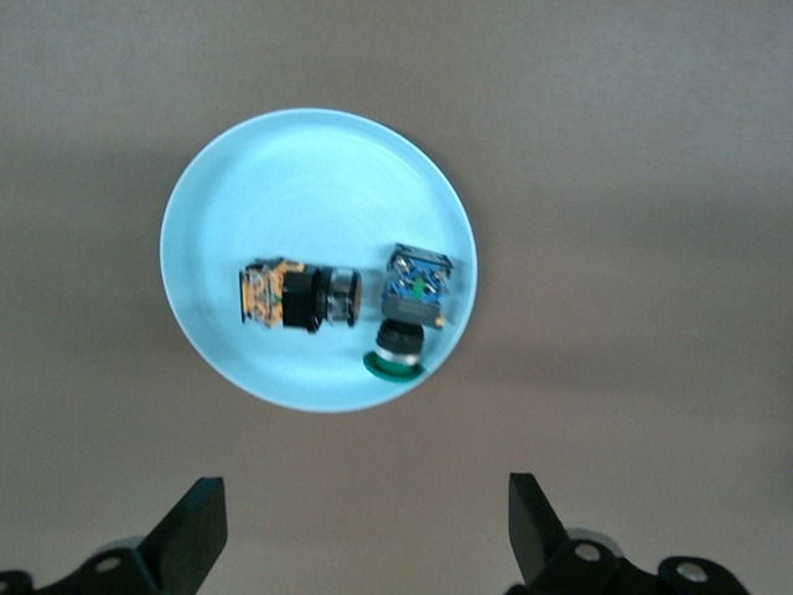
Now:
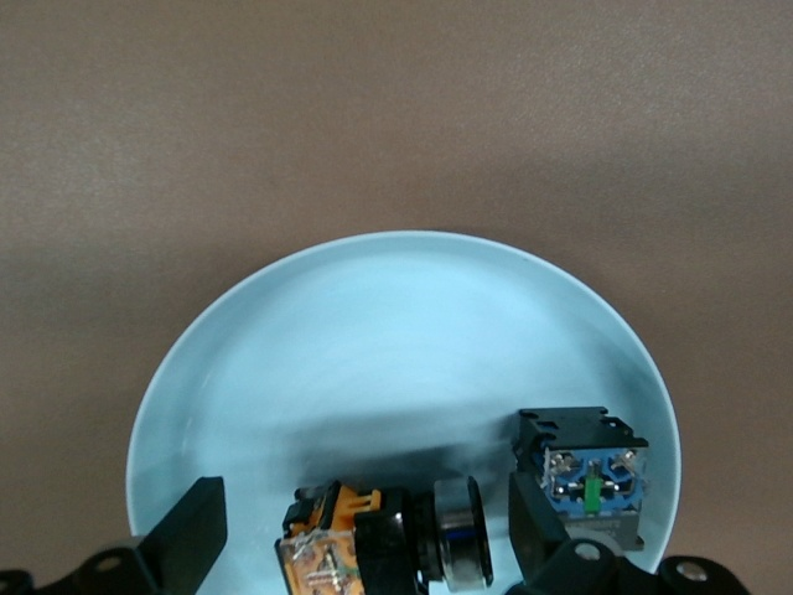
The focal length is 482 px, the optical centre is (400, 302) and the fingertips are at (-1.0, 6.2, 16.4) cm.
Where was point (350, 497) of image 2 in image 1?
[287, 264]
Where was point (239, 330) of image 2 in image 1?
[242, 151]
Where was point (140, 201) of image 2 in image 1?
[202, 58]
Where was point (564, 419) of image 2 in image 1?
[417, 250]
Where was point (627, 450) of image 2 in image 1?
[441, 268]
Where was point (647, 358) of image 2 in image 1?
[469, 229]
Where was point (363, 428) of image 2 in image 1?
[303, 230]
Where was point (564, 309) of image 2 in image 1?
[434, 191]
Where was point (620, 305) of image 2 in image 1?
[463, 196]
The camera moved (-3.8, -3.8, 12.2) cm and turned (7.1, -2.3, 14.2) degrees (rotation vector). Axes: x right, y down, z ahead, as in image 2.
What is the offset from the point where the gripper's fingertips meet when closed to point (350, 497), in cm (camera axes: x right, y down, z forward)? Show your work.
In image 1: (287, 264)
Lens distortion: small
Corrected for the turn = (287, 264) rotated by (-7.1, 2.3, -14.2) degrees = (308, 350)
Disparity in y = 350 - 497 = -147 px
Pixels from centre = 350 - 302 = 48 px
Depth = (focal length * move down - pixels from centre * move ahead) / disparity = (482 * (-3.8) - 48 * 12.2) / (-147) = (-1831.6 - 585.6) / (-147) = -2417.2 / (-147) = 16.4 cm
Right of the camera = (x - centre x) * depth / focal length = (350 - 400) * 16.4 / 482 = -1.7 cm
Down from the camera = (y - centre y) * depth / focal length = (497 - 302) * 16.4 / 482 = 6.6 cm
Offset = (right, down, depth) - fingertips = (-1.7, 6.6, 16.4) - (-1.0, 6.2, 16.4) = (-0.7, 0.4, 0.0) cm
Is that point where the fingertips would close? yes
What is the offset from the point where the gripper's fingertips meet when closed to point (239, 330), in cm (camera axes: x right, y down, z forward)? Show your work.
In image 1: (242, 151)
Lens distortion: small
Corrected for the turn = (242, 151) rotated by (-7.1, 2.3, -14.2) degrees = (243, 254)
Disparity in y = 254 - 330 = -76 px
Pixels from centre = 254 - 302 = -48 px
Depth = (focal length * move down - pixels from centre * move ahead) / disparity = (482 * (-3.8) - (-48) * 12.2) / (-76) = (-1831.6 - (-585.6)) / (-76) = -1246 / (-76) = 16.4 cm
Right of the camera = (x - centre x) * depth / focal length = (239 - 400) * 16.4 / 482 = -5.5 cm
Down from the camera = (y - centre y) * depth / focal length = (330 - 302) * 16.4 / 482 = 1.0 cm
Offset = (right, down, depth) - fingertips = (-5.5, 1.0, 16.4) - (-1.0, 6.2, 16.4) = (-4.5, -5.2, 0.0) cm
Is that point where the fingertips would close? no
